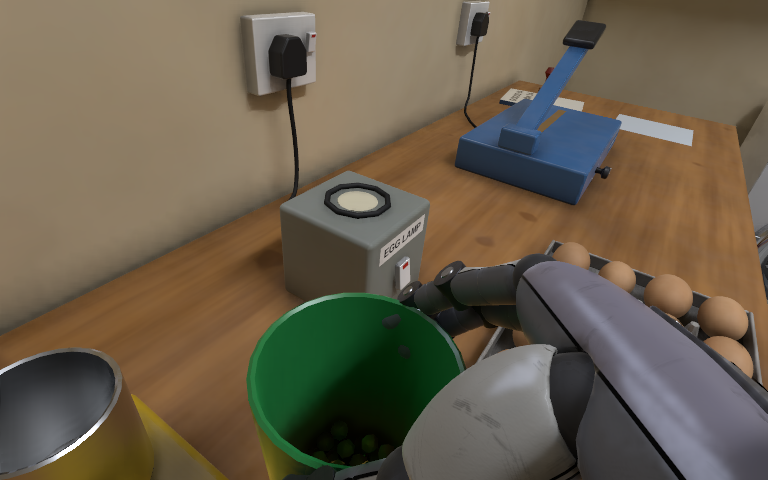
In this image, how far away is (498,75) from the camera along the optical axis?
126.4cm

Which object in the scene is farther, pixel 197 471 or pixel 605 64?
pixel 605 64

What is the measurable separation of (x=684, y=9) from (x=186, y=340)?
7.164 feet

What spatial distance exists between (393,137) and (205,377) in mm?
632

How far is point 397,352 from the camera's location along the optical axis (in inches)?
6.92

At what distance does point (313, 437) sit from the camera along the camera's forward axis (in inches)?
7.86

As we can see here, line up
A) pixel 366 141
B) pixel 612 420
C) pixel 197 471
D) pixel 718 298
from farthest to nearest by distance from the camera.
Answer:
pixel 366 141, pixel 718 298, pixel 197 471, pixel 612 420

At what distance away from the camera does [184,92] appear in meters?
0.456

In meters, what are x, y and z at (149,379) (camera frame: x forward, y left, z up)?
(0.356, 0.199, -0.118)

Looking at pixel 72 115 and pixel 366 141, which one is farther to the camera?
pixel 366 141

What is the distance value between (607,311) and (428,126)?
2.996ft

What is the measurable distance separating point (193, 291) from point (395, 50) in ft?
1.816

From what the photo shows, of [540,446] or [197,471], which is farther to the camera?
[197,471]

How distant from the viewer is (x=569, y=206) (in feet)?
2.233

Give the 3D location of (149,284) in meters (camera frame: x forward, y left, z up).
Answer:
(0.452, 0.252, -0.048)

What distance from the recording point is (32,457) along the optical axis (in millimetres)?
238

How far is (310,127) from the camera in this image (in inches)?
25.46

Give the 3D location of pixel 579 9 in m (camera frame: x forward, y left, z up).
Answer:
(1.805, -0.839, 0.989)

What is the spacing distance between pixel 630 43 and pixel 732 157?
1.182 m

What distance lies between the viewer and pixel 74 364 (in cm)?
22.9

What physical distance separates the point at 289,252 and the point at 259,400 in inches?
11.57

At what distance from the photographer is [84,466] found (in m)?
0.191

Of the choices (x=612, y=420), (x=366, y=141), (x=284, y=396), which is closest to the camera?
(x=612, y=420)
